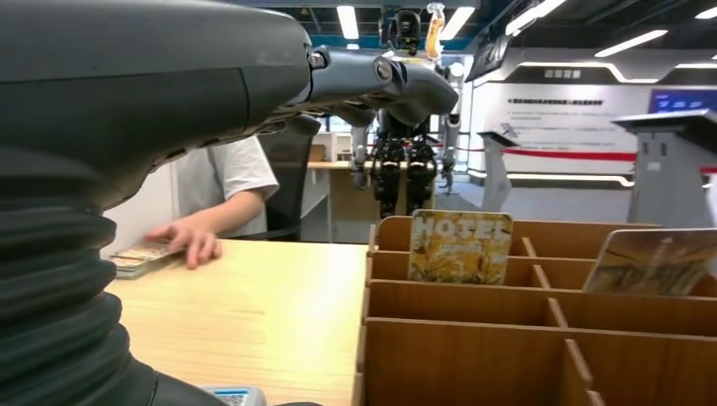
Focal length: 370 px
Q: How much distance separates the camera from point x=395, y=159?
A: 2.410 m
